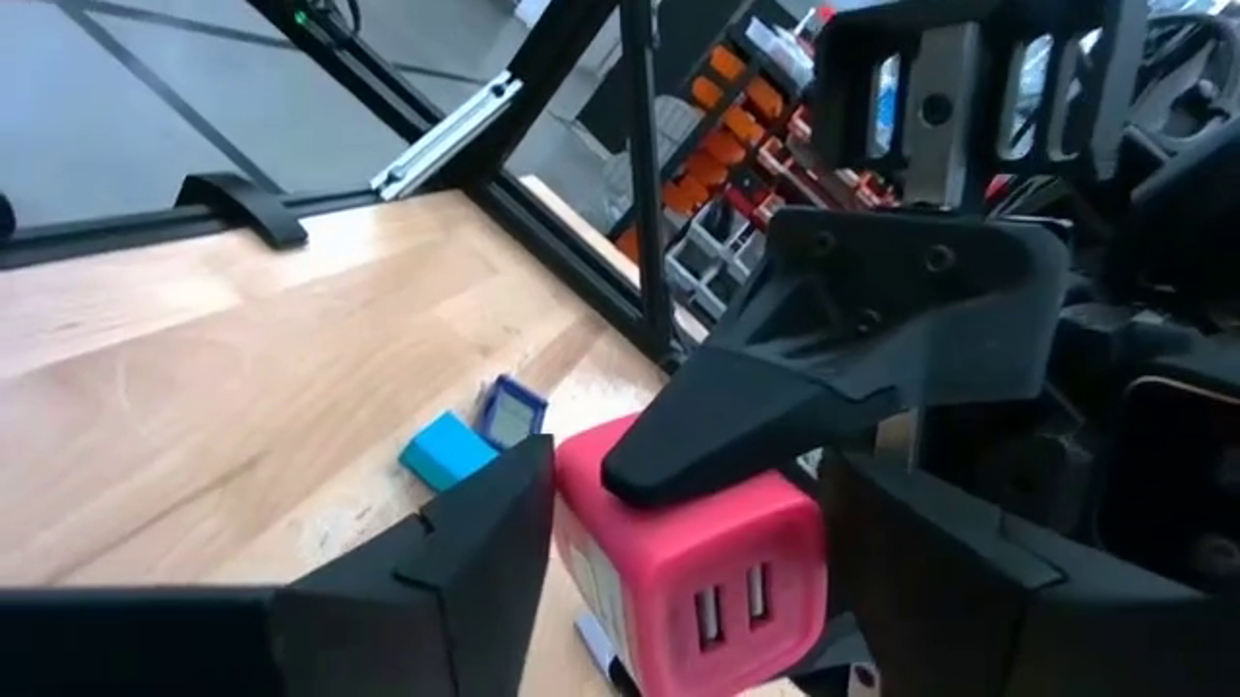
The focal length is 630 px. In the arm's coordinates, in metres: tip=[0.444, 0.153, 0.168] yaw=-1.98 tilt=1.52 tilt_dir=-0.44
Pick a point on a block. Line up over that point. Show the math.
Block: at (679, 543)
Where the gripper would land: (682, 456)
Error right in the picture ~ -0.004 m
Error up in the picture ~ -0.024 m
Picture right, in the arm's axes = (cos(yaw), sin(yaw)) = (cos(-1.98), sin(-1.98)) = (-0.398, -0.917)
Picture up, in the arm's axes = (-sin(yaw), cos(yaw)) = (0.917, -0.398)
Move = error right * picture right + error up * picture up = -0.004 * (-0.398, -0.917) + (-0.024) * (0.917, -0.398) = (-0.020, 0.013) m
New position = tip + move = (0.444, 0.153) + (-0.020, 0.013) = (0.424, 0.166) m
Length of the move = sqrt((-0.020)**2 + 0.013**2) = 0.024 m
Lined up before moving (within 0.02 m)? 0.024 >= 0.02, so no
